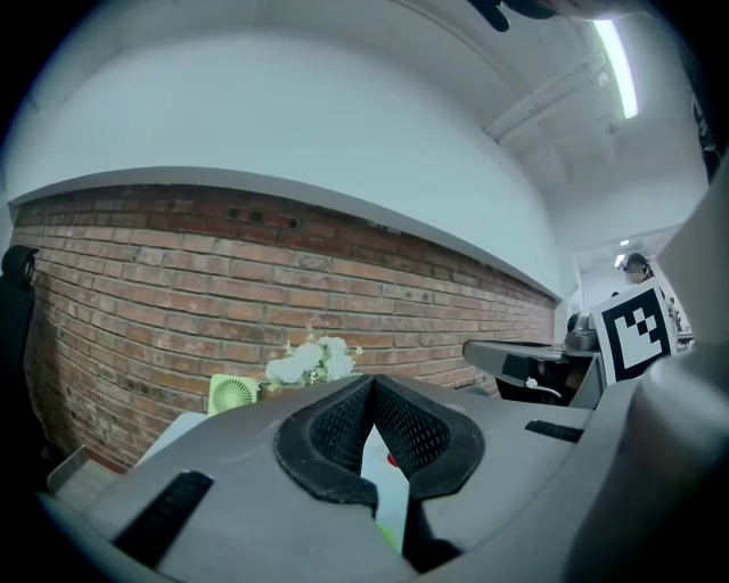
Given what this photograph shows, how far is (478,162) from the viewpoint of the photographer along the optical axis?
2.612 feet

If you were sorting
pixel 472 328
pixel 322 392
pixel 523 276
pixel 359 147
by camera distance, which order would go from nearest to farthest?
pixel 322 392
pixel 359 147
pixel 472 328
pixel 523 276

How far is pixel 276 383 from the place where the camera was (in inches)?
10.79

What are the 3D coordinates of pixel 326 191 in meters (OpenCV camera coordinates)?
(-0.117, -0.269, 0.423)

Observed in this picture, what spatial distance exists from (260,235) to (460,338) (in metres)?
0.908

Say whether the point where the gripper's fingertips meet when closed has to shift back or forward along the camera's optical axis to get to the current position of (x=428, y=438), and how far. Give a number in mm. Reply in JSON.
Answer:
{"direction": "back", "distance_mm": 51}

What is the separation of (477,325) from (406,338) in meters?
0.474

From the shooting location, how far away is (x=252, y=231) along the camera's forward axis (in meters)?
0.450

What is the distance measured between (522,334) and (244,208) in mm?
1802

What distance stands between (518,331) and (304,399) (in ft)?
4.992

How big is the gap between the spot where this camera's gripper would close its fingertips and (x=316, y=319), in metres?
0.430

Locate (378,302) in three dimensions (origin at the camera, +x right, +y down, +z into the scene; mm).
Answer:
(32, 40, 595)

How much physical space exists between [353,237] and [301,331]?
0.355 metres

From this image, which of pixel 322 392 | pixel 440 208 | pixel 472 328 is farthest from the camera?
pixel 472 328

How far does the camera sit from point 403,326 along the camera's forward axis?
0.626 metres

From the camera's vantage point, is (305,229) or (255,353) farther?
(305,229)

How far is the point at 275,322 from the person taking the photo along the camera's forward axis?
0.455m

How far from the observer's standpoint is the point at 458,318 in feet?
2.472

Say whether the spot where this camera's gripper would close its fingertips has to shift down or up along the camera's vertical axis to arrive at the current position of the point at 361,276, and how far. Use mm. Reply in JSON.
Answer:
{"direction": "up", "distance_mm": 103}

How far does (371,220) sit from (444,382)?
73.9 cm

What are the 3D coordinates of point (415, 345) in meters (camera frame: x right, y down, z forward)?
(0.176, 0.212, 0.638)

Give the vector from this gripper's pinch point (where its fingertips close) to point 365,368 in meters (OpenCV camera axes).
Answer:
(-0.023, 0.206, 0.437)

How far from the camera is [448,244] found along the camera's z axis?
67.2 cm

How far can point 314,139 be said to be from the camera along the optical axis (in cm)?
40.2

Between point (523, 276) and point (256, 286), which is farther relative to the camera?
point (523, 276)

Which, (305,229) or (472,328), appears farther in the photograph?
(472,328)

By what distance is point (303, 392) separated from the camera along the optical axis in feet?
0.270
